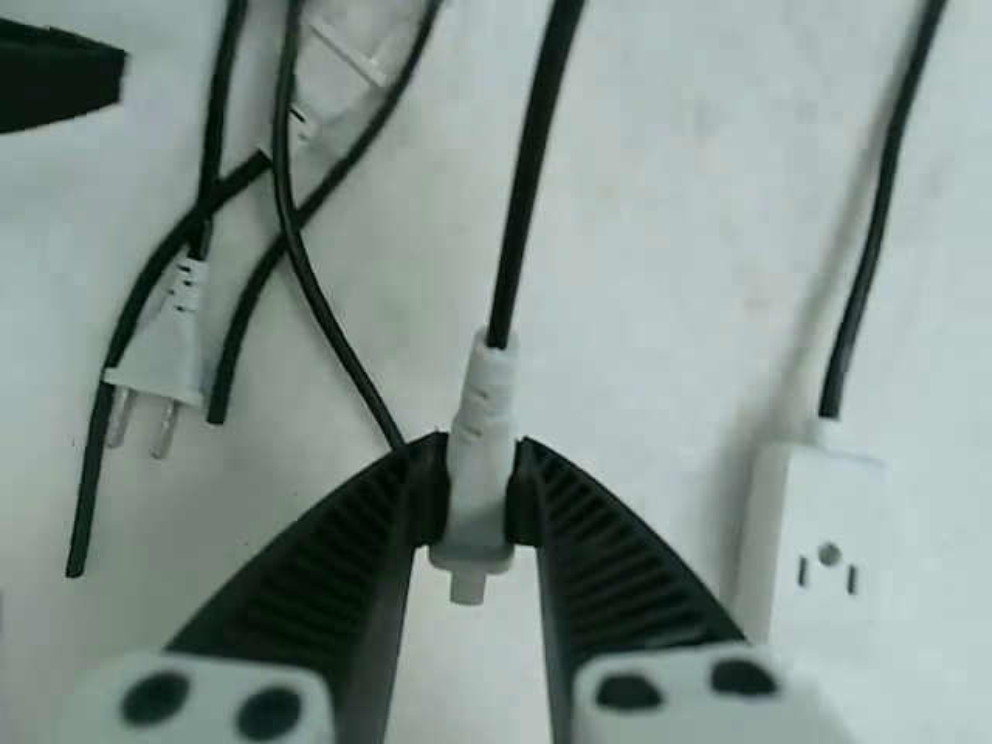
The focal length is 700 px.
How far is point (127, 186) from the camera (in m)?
0.20
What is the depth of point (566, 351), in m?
0.20
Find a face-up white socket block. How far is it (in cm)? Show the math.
Pixel: (816, 543)
Endpoints: (794, 651), (826, 450)
Size in the image = √((826 − 794)² + (651 − 450)²) = 204 px
Real size ≈ 5.1 cm
Distance from the camera = focal length × real size ÷ size in the image = 700 × 5.1 ÷ 204 = 17.5 cm
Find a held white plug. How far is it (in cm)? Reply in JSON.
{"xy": [482, 388], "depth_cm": 11.9}
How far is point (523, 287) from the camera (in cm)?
19.8
